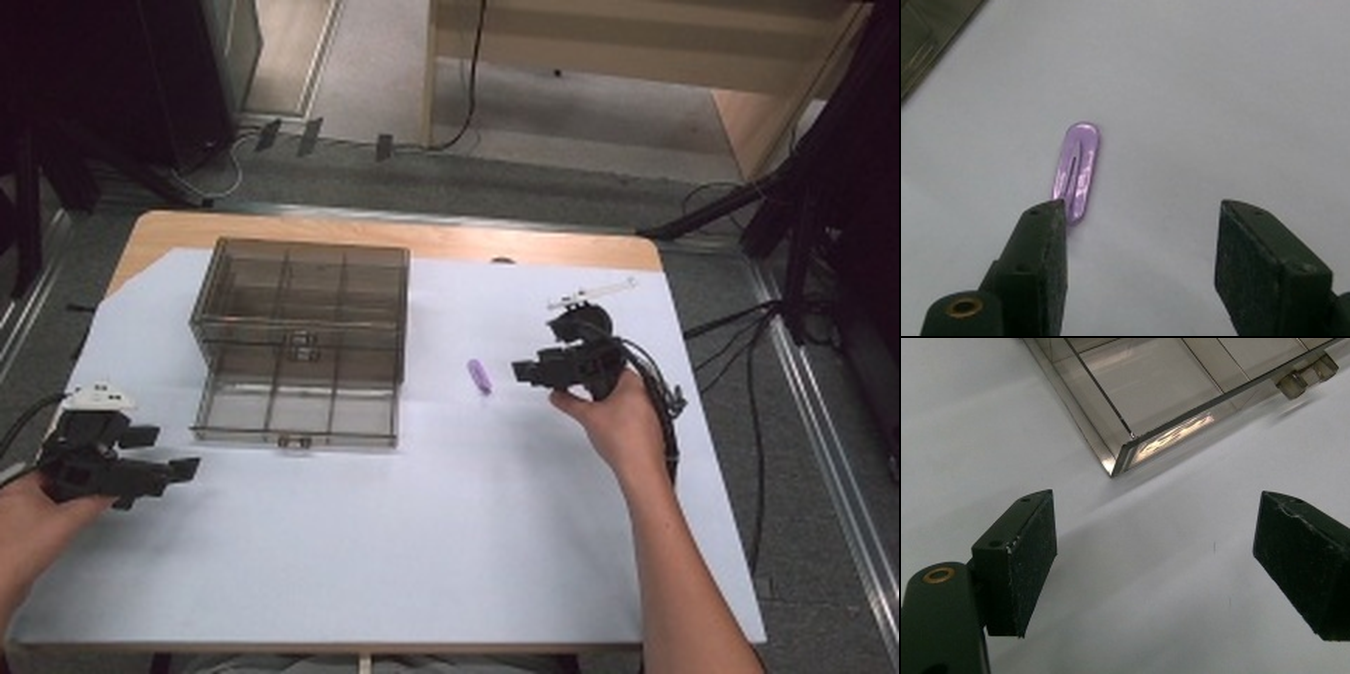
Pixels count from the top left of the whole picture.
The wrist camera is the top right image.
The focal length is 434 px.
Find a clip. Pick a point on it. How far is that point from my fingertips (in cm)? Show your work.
Where the fingertips would meet: at (1143, 237), depth ≈ 11.2 cm
Clip: at (1076, 172), depth ≈ 18.0 cm
Forward = object depth - fingertip depth = 18.0 - 11.2 = 6.8 cm
Right of the fingertips ≈ -2.2 cm
Down from the fingertips ≈ -2.3 cm
Distance = √(forward² + right² + down²) = √(6.8² + (-2.2)² + (-2.3)²) = 7.5 cm
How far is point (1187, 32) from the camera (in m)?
0.20
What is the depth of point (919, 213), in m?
0.19
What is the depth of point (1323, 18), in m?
0.19
